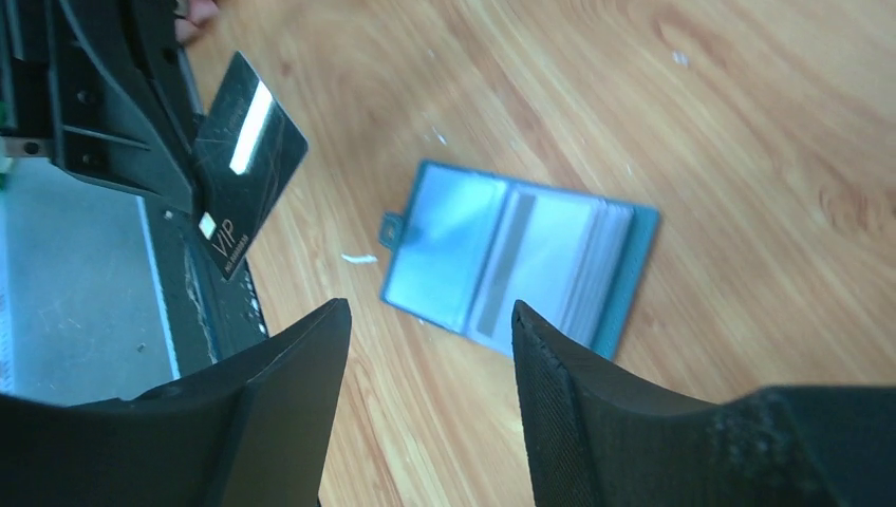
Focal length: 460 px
Q1. What's the left-right separation from the fingertips to the black credit card, in centimeters?
A1. 7.1 cm to the left.

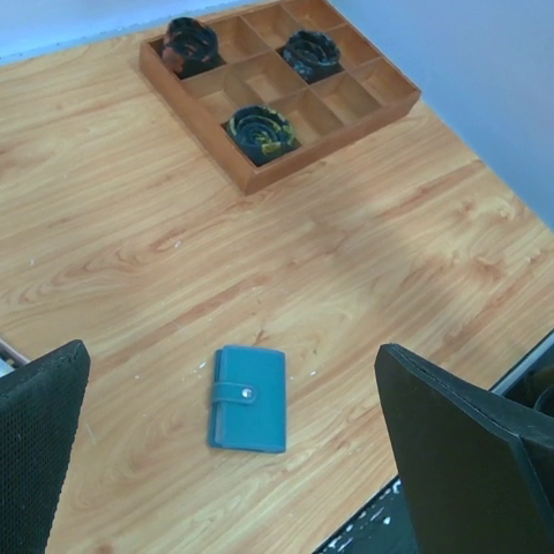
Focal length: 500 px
Q2. What's the left-right separation from the fingertips to the card holder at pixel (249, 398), in centimeters?
A2. 1.5 cm to the right.

